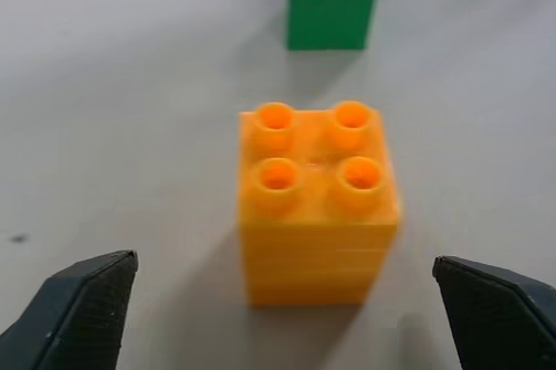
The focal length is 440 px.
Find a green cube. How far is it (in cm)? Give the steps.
Pixel: (334, 12)
Edges: (286, 12), (371, 12)
Size in pixels = 371 - 286 = 85 px
Physical size: about 3.2 cm
Depth = focal length * physical size / size in pixels = 440 * 3.2 / 85 = 16.6 cm
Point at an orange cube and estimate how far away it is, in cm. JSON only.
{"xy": [316, 204], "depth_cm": 8.8}
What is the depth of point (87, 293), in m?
0.07
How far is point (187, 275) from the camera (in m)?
0.12
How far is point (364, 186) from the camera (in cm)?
9.0
